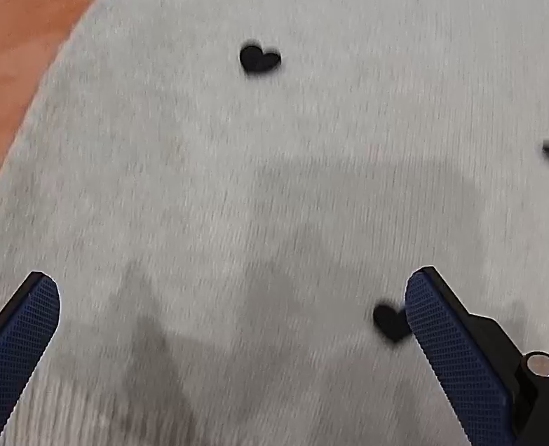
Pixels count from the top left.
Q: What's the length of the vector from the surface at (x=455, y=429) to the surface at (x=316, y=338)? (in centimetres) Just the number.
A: 6.9
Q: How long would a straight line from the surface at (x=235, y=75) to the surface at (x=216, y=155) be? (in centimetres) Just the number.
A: 4.0
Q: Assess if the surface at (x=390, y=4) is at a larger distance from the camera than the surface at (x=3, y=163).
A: yes
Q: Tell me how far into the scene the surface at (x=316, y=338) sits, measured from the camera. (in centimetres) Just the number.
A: 15.3
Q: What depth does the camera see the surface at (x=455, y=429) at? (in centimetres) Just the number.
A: 14.5
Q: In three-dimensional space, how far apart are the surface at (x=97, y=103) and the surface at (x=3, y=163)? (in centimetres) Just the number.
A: 5.0
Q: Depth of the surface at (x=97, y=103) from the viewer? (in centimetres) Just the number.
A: 17.0
